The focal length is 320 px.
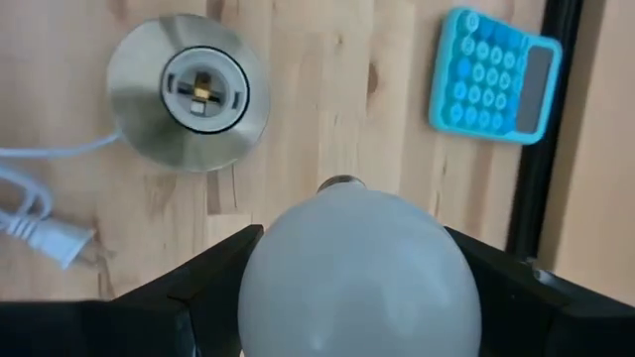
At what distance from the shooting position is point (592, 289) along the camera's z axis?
1.663ft

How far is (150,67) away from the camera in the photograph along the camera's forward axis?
18.8 cm

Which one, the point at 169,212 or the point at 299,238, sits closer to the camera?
the point at 299,238

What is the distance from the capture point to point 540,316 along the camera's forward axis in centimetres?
6.1

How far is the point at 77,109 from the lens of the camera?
188 millimetres

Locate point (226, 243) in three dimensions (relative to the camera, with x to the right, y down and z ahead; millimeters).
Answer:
(-25, 17, 86)

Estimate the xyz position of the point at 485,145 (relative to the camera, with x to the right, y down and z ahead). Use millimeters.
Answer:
(182, -39, 350)

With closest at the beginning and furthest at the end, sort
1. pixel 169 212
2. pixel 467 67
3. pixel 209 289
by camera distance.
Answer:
pixel 209 289
pixel 169 212
pixel 467 67

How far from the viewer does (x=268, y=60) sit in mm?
232

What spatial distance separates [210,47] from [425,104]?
7.78 inches

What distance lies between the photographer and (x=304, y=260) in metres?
0.07

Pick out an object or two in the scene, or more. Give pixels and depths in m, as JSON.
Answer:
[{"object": "round metal socket", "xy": [190, 94], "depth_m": 0.200}, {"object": "white lightbulb", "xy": [357, 283], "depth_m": 0.067}]

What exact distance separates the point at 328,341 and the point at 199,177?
186 millimetres

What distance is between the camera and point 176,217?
0.732 feet

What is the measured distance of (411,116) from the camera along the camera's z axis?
0.980 ft

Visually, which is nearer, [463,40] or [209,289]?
[209,289]

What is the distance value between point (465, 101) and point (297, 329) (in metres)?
0.29

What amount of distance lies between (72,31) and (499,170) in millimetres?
403
